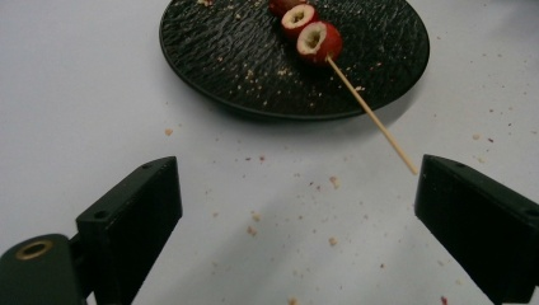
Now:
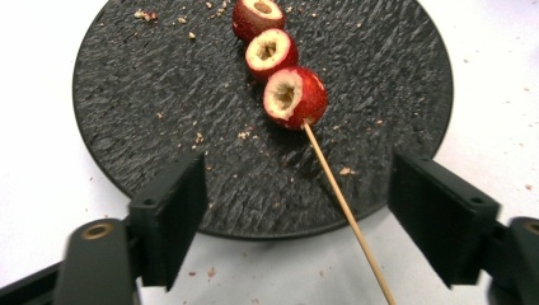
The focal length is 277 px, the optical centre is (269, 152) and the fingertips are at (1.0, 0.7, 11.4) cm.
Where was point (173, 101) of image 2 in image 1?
[229, 52]
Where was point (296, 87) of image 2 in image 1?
[322, 30]
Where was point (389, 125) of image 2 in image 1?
[386, 65]
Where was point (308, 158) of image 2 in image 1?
[330, 84]
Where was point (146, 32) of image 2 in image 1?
[206, 12]
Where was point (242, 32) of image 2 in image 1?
[277, 9]
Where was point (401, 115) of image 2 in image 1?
[394, 60]
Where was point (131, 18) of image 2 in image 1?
[195, 3]
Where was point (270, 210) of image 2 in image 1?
[306, 107]
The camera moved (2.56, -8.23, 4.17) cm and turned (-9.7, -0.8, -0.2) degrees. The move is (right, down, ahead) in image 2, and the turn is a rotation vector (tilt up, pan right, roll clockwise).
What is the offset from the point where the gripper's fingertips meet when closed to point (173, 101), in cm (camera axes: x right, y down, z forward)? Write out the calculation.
Match in image 1: (229, 52)
Lens distortion: small
Corrected for the turn = (229, 52) rotated by (9.7, 0.8, 0.2) degrees = (230, -5)
Parallax in y = -5 − 101 = -106 px
Pixels from centre = -5 − 152 = -157 px
Depth = (focal length × move down − pixels from centre × move ahead) / parallax = (277 × (-8.23) − (-157) × 4.17) / (-106) = (-2279.71 − (-654.69)) / (-106) = -1625.02 / (-106) = 15.3 cm
Right of the camera = (x − centre x) × depth / focal length = (173 − 269) × 15.3 / 277 = -5.3 cm
Down from the camera = (y − centre y) × depth / focal length = (101 − 152) × 15.3 / 277 = -2.8 cm
Offset = (right, down, depth) − fingertips = (-5.3, -2.8, 15.3) − (1.0, 0.7, 11.4) = (-6.3, -3.5, 3.9) cm
If I closed now, would that point be between the fingertips? no
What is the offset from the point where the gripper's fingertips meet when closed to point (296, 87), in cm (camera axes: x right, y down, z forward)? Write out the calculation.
Match in image 1: (322, 30)
Lens distortion: small
Corrected for the turn = (322, 30) rotated by (9.7, 0.8, 0.2) degrees = (332, -31)
Parallax in y = -31 − 87 = -118 px
Pixels from centre = -31 − 152 = -183 px
Depth = (focal length × move down − pixels from centre × move ahead) / parallax = (277 × (-8.23) − (-183) × 4.17) / (-118) = (-2279.71 − (-763.11)) / (-118) = -1516.6 / (-118) = 12.9 cm
Right of the camera = (x − centre x) × depth / focal length = (296 − 269) × 12.9 / 277 = 1.3 cm
Down from the camera = (y − centre y) × depth / focal length = (87 − 152) × 12.9 / 277 = -3.0 cm
Offset = (right, down, depth) − fingertips = (1.3, -3.0, 12.9) − (1.0, 0.7, 11.4) = (0.3, -3.7, 1.5) cm
If I closed now, would that point be between the fingertips? no
